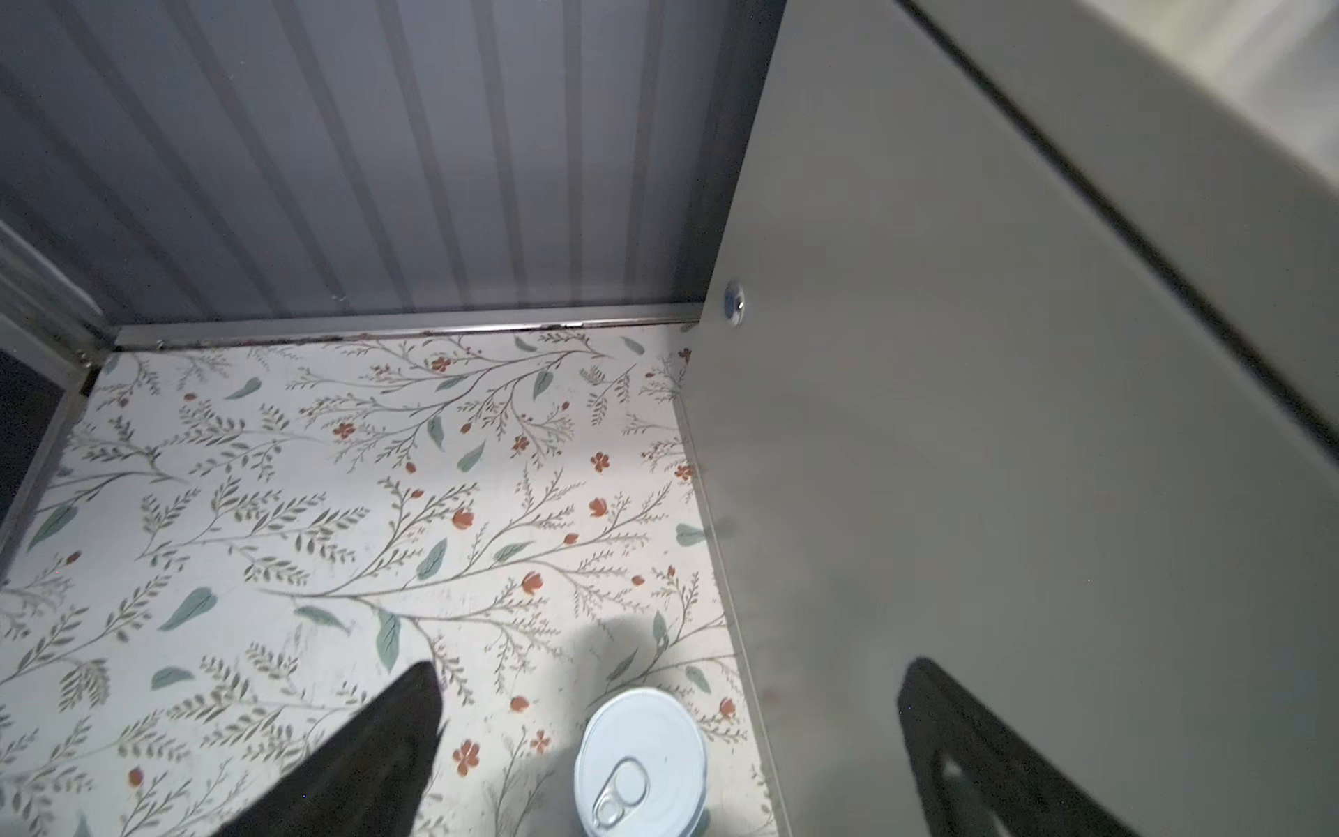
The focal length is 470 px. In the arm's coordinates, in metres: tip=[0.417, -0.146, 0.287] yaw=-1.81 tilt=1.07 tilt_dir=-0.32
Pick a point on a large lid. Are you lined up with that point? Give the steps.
Large lid: pixel (639, 782)
Where the gripper would land if it went straight down: (614, 738)
Error right in the picture ≈ 0.015 m
Error up in the picture ≈ -0.019 m
Picture right, in the arm's axes = (cos(yaw), sin(yaw)) = (cos(-1.81), sin(-1.81)) = (-0.237, -0.972)
Picture up, in the arm's axes = (-sin(yaw), cos(yaw)) = (0.972, -0.237)
Move = error right * picture right + error up * picture up = 0.015 * (-0.237, -0.972) + (-0.019) * (0.972, -0.237) = (-0.022, -0.010) m
Target = tip + move = (0.417, -0.146) + (-0.022, -0.010) = (0.395, -0.156) m
Length of the move = sqrt((-0.022)^2 + (-0.010)^2) = 0.024 m
Lined up (within 0.02 m)? 0.024 >= 0.02, so no
